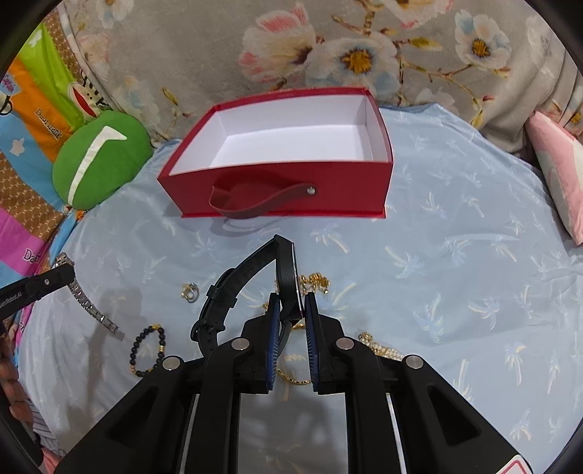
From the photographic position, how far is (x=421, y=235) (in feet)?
0.864

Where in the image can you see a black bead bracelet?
(147, 350)

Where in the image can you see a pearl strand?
(382, 348)

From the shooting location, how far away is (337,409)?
0.516 ft

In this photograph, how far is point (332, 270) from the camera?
0.252 metres

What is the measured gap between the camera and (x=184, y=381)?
0.061 meters

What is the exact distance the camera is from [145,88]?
407mm

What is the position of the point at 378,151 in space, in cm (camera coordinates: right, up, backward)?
(13.0, 14.3, -30.8)

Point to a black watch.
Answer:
(254,276)

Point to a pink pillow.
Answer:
[556, 175]

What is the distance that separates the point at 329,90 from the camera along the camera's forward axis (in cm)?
35.6

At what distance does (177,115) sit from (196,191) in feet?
1.318

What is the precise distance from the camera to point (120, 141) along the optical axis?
483mm

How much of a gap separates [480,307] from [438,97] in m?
0.492

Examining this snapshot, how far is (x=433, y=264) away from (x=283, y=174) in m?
0.210

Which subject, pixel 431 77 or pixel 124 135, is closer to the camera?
pixel 431 77

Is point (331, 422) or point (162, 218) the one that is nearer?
point (331, 422)

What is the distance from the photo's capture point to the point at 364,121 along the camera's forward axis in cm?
40.3

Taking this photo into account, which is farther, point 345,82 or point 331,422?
point 345,82

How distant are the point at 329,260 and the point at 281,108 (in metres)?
0.338

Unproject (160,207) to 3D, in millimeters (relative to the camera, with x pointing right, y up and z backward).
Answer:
(-263, 75, -390)
